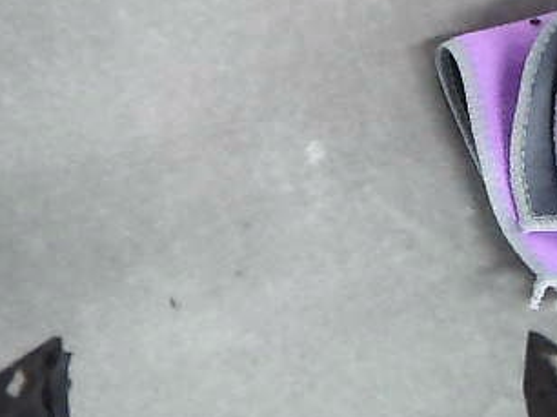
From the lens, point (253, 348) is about 0.334 m away.
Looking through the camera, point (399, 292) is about 0.343 m away.
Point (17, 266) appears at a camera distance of 0.332 m.
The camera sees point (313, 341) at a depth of 0.336 m.
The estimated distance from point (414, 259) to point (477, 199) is 0.039 m.
